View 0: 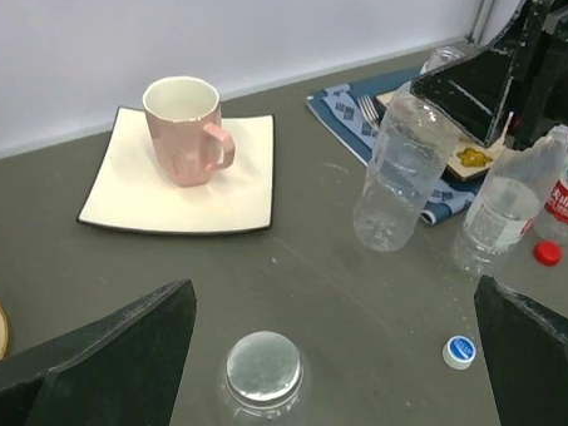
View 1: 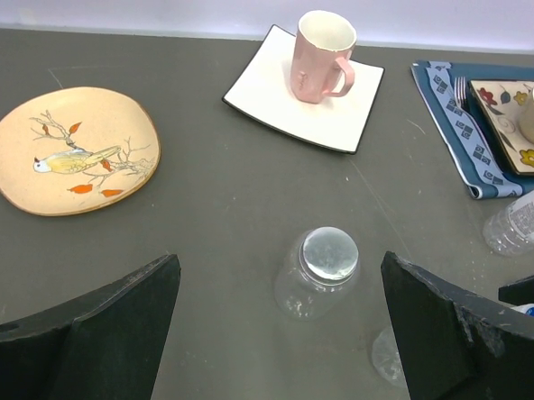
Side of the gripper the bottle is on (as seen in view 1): right
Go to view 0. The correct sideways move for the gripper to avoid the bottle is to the left.
